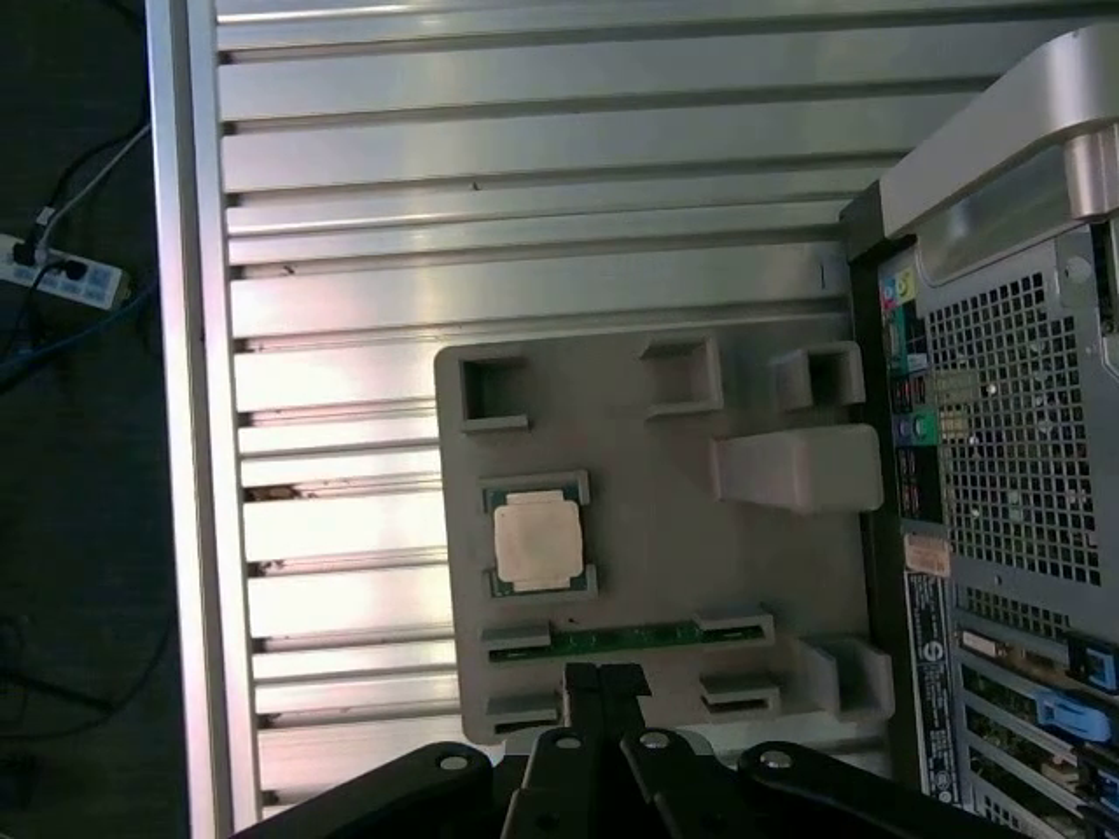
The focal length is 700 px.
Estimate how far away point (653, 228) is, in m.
0.377
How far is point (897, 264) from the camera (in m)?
0.341
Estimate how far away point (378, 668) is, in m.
0.365
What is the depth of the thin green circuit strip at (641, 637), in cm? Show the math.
Actual span ≈ 13.5 cm
Edges: (491, 650), (761, 627)
Span in pixels = √((761 - 491)² + (650 - 627)²) = 271 px
Distance from the camera = focal length · actual span / span in pixels = 700 · 13.5 / 271 = 34.9 cm
